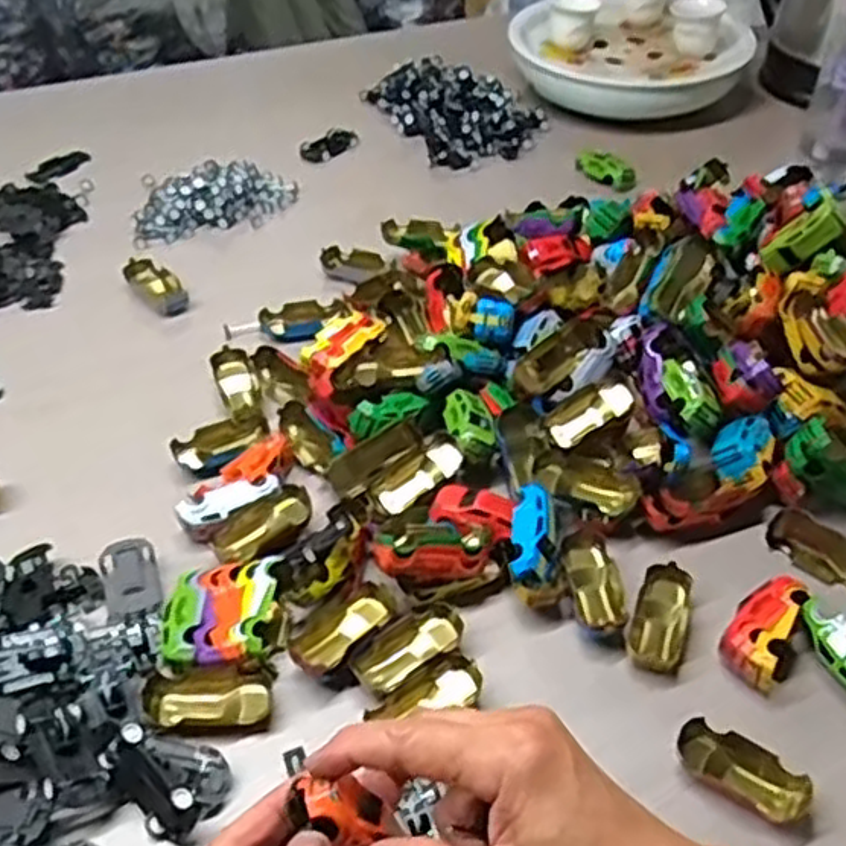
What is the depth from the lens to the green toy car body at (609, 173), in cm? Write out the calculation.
Edges: (576, 157), (637, 182)
True span parallel to the image plane ≈ 6.2 cm
Apparent span = √((637 − 576)² + (182 − 157)²) = 66 px
Focal length ≈ 910 px
Distance = focal length × true span ÷ apparent span = 910 × 6.2 ÷ 66 = 85.5 cm
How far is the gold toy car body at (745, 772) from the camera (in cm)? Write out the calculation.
Edges: (678, 733), (810, 811)
True span parallel to the image plane ≈ 7.5 cm
Apparent span = √((810 − 678)² + (811 − 733)²) = 153 px
Distance = focal length × true span ÷ apparent span = 910 × 7.5 ÷ 153 = 44.6 cm
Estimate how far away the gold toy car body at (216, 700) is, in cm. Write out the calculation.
Edges: (140, 700), (274, 700)
True span parallel to the image plane ≈ 6.9 cm
Apparent span = 274 − 140 = 134 px
Distance = focal length × true span ÷ apparent span = 910 × 6.9 ÷ 134 = 46.9 cm
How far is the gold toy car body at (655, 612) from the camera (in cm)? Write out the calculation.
Edges: (675, 562), (650, 672)
True span parallel to the image plane ≈ 6.4 cm
Apparent span = √((675 − 650)² + (672 − 562)²) = 113 px
Distance = focal length × true span ÷ apparent span = 910 × 6.4 ÷ 113 = 51.5 cm
